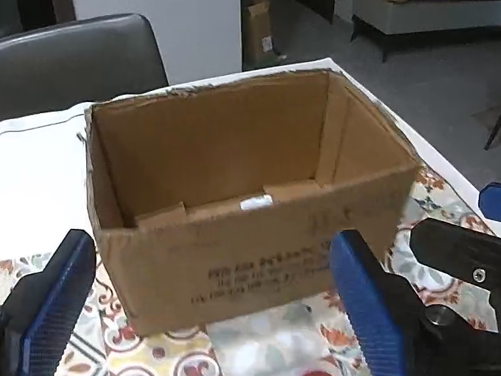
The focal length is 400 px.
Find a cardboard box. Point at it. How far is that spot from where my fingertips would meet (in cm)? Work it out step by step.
Where the fingertips would meet: at (211, 236), depth ≈ 13.1 cm
Cardboard box: at (219, 193), depth ≈ 42.9 cm
Ahead = object depth - fingertip depth = 42.9 - 13.1 = 29.8 cm
Right of the fingertips ≈ 0.7 cm
Down from the fingertips ≈ 3.2 cm
Distance = √(ahead² + right² + down²) = √(29.8² + 0.7² + 3.2²) = 30.0 cm
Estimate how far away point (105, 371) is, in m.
0.288
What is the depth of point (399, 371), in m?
0.068
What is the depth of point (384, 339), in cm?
7.9
